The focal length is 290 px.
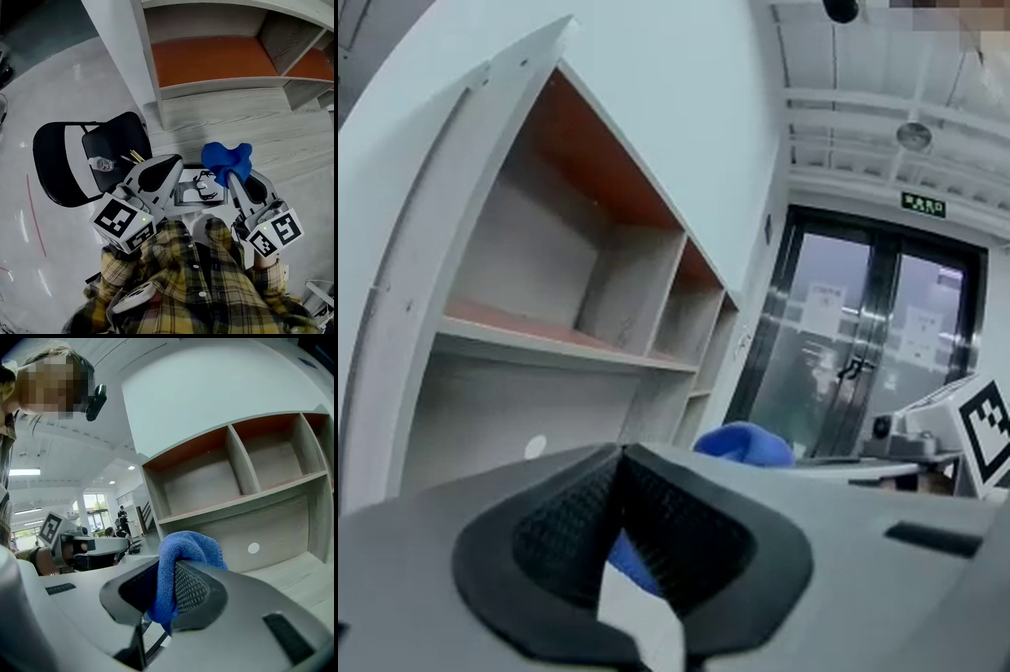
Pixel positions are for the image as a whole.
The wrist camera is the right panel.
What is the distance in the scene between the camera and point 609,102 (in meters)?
0.376

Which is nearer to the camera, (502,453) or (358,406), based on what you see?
(358,406)

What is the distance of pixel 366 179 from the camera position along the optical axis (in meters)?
0.149

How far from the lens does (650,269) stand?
1.461 ft

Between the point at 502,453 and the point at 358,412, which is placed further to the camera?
the point at 502,453

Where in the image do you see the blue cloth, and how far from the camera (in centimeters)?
(750, 441), 18.6 centimeters

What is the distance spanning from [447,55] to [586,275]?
35.8 cm

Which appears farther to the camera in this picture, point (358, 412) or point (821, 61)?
point (821, 61)

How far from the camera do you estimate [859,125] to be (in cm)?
151.1

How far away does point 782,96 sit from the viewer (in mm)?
1501

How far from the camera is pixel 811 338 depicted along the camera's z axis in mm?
2530

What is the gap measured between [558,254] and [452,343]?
19.7cm

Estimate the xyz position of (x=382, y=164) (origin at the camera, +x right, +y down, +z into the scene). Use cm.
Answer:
(-25.4, -15.0, 15.6)

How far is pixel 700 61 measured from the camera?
575 millimetres

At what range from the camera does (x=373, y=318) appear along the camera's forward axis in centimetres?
18.1

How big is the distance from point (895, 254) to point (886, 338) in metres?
0.770

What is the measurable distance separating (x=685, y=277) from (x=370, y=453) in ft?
2.184

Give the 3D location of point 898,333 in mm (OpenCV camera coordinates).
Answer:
(1935, 18, 2305)
